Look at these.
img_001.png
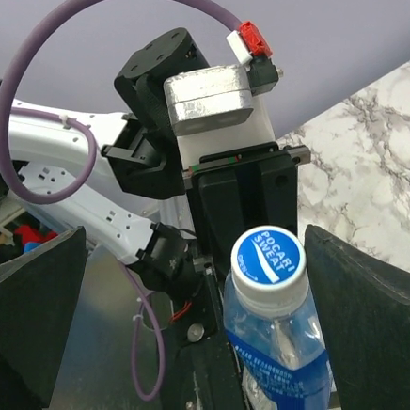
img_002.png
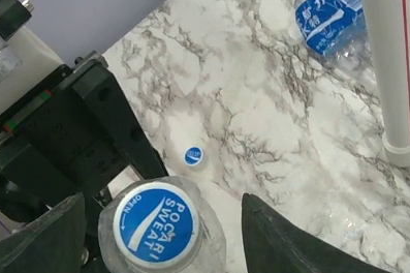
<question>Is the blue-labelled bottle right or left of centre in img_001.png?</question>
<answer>Right</answer>
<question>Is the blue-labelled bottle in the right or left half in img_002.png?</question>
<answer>Right</answer>
